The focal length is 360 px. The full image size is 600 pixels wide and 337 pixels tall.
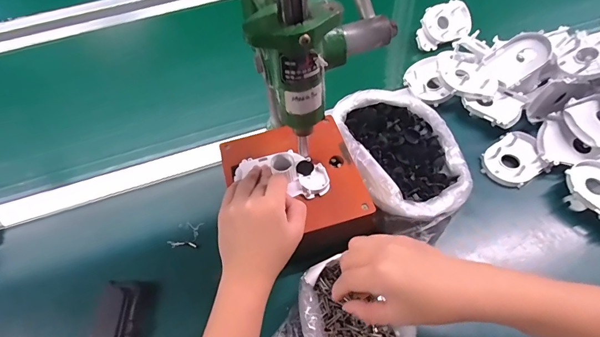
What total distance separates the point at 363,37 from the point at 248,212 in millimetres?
187

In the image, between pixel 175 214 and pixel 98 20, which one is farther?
pixel 98 20

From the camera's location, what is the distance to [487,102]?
1.725 feet

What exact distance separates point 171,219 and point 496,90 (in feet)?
1.63

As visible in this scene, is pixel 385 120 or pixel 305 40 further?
pixel 385 120

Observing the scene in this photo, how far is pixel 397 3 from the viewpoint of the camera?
0.97 meters

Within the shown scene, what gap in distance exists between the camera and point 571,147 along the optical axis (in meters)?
0.46

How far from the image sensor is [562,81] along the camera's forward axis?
0.46 meters

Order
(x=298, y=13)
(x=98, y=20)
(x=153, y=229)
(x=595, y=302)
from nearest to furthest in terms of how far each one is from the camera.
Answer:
1. (x=298, y=13)
2. (x=595, y=302)
3. (x=153, y=229)
4. (x=98, y=20)

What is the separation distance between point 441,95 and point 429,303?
0.36 metres

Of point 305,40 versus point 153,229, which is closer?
point 305,40

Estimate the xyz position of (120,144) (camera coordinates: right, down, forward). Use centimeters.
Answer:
(-28.3, -3.8, 56.6)

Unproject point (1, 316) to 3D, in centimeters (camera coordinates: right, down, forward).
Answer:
(-34.3, 17.1, 41.3)

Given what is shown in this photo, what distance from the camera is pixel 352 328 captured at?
34.3 cm

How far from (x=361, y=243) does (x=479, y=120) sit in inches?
12.65

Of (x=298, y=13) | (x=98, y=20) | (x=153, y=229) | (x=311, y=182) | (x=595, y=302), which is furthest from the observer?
(x=98, y=20)

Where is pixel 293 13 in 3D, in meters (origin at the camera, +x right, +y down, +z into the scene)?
(-0.004, -0.108, 0.249)

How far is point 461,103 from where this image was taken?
1.763ft

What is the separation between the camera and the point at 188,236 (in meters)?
0.45

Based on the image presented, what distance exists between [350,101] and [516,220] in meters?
0.26

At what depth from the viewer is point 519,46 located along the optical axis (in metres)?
0.53

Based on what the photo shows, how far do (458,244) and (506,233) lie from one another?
6.3 centimetres

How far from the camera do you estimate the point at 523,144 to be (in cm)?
48.5
